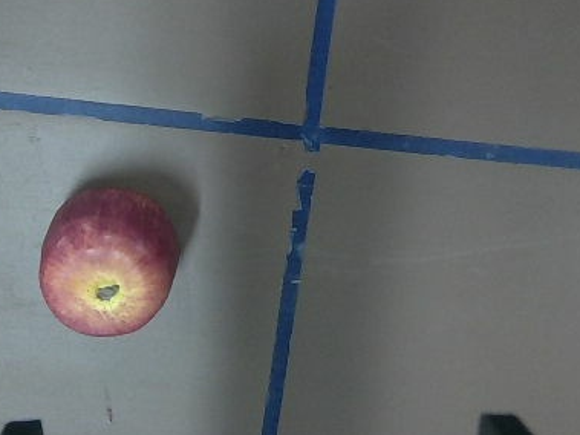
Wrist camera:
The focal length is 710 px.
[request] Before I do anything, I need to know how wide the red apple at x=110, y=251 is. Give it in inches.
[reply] Roughly 2.8 in
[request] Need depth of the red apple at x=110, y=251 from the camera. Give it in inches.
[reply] Roughly 14.1 in
